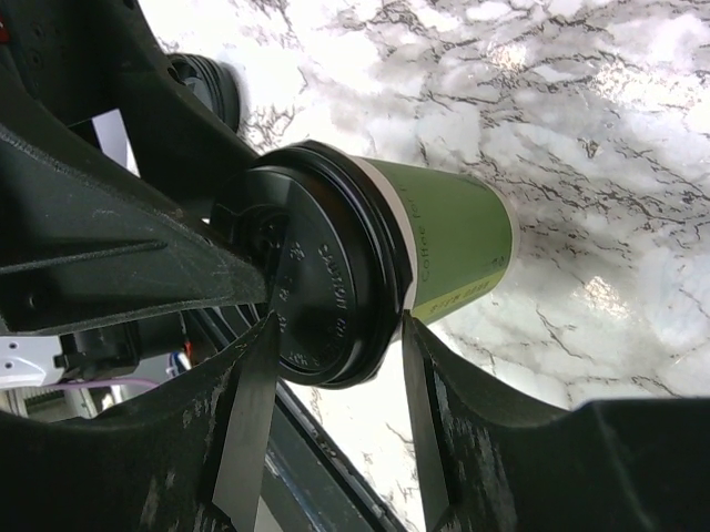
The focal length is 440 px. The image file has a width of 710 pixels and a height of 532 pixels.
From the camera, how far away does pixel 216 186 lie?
198 millimetres

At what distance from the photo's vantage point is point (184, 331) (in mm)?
539

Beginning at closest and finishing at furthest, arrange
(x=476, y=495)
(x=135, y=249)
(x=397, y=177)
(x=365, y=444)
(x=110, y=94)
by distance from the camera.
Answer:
(x=476, y=495), (x=135, y=249), (x=397, y=177), (x=110, y=94), (x=365, y=444)

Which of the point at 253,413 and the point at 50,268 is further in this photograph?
the point at 50,268

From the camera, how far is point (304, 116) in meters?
0.33

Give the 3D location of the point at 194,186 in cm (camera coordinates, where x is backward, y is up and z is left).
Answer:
(-19.9, 3.7, 7.5)

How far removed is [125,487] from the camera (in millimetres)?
55

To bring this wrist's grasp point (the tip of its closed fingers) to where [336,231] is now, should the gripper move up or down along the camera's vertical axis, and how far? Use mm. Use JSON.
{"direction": "up", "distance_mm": 30}

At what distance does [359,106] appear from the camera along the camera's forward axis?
283 mm

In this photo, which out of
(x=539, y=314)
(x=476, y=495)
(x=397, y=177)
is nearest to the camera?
(x=476, y=495)

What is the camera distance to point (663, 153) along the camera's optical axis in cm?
16.7

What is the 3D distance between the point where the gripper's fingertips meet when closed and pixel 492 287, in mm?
93

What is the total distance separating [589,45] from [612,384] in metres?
0.15

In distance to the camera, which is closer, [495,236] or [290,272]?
[290,272]

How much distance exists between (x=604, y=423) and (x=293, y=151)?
0.13 meters

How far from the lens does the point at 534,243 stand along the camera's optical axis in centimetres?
21.1

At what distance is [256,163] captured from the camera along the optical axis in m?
0.15

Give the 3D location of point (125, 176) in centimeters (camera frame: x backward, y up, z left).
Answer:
(-12.7, 2.7, 6.8)

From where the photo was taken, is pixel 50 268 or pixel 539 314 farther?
pixel 539 314

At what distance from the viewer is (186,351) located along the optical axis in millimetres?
551

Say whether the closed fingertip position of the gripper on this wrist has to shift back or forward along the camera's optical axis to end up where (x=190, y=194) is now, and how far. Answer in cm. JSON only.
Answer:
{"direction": "forward", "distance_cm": 5.2}

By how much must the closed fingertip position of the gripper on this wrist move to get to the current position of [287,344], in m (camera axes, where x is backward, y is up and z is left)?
(-0.004, -0.007, 0.019)

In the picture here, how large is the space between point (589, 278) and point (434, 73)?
135mm

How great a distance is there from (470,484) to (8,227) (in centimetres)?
14.1

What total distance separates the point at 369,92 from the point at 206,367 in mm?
224

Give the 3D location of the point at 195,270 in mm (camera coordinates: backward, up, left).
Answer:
(-136, -1, 51)

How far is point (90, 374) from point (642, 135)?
51.0 cm
